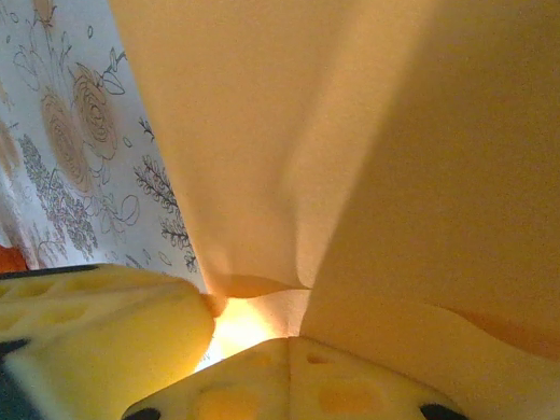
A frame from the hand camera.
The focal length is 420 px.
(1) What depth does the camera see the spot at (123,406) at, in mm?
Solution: About 83 mm.
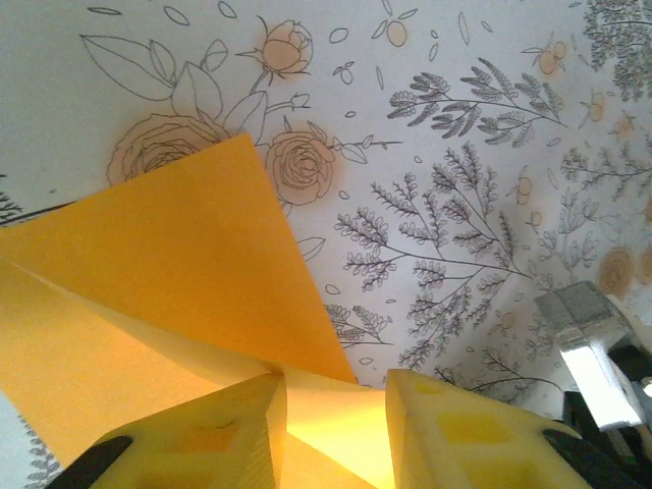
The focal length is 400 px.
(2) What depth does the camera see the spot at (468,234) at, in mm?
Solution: About 184 mm.
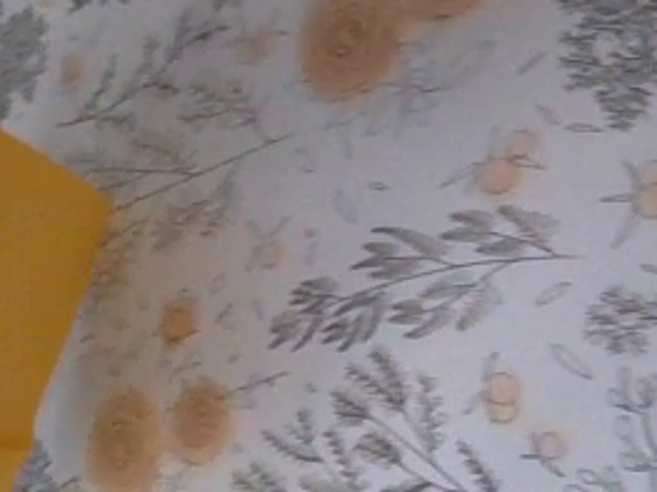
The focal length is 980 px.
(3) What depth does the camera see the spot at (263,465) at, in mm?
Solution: About 322 mm.
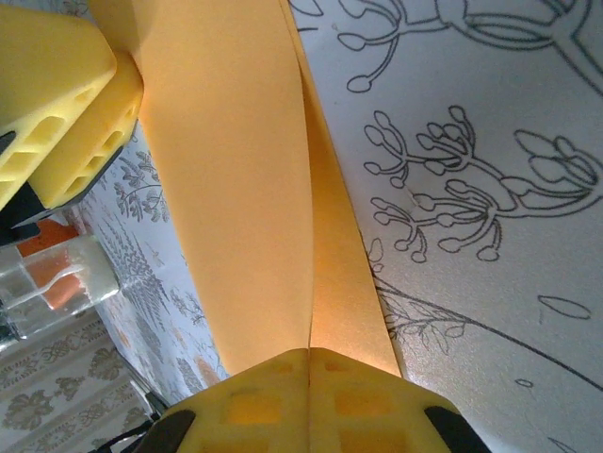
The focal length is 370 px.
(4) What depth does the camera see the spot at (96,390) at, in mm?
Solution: About 695 mm.
